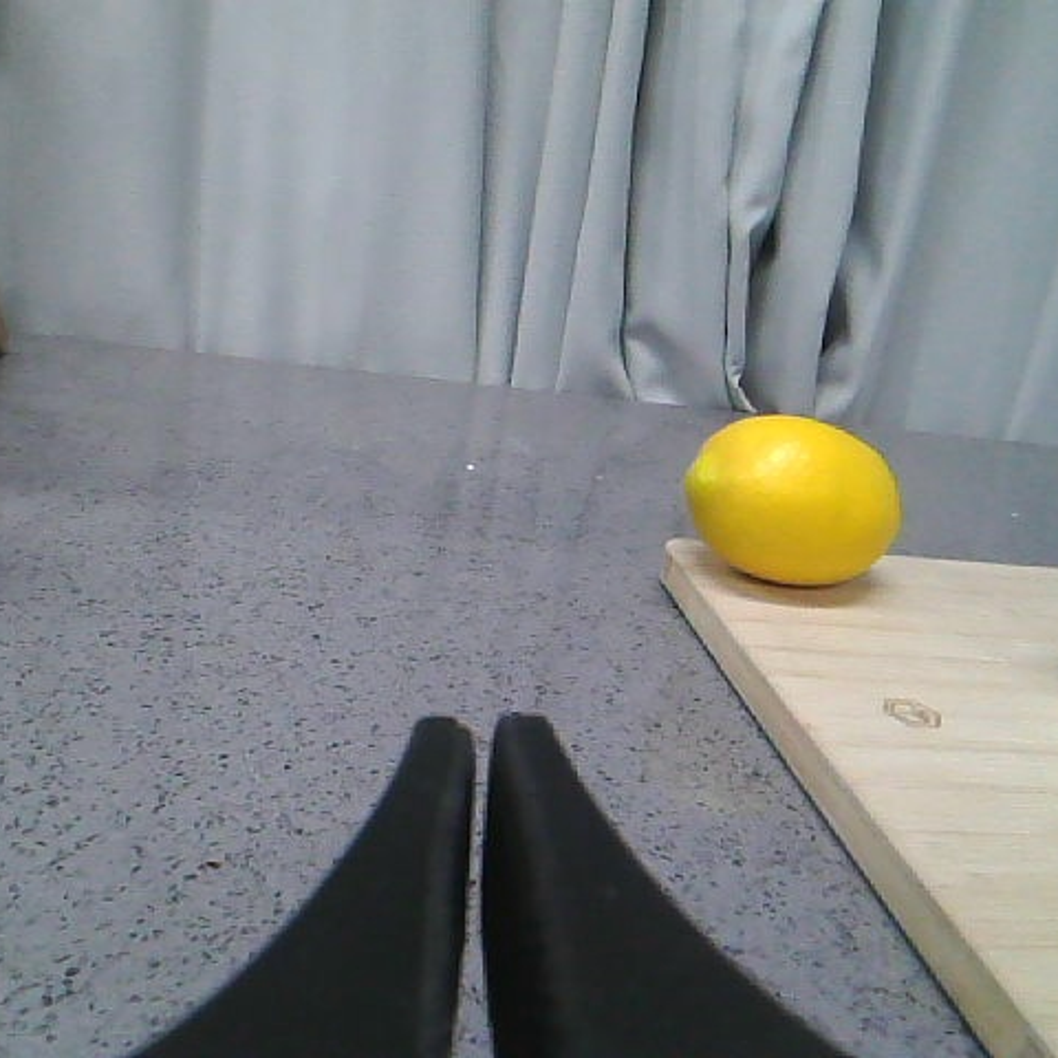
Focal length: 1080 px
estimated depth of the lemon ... 39cm
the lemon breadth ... 8cm
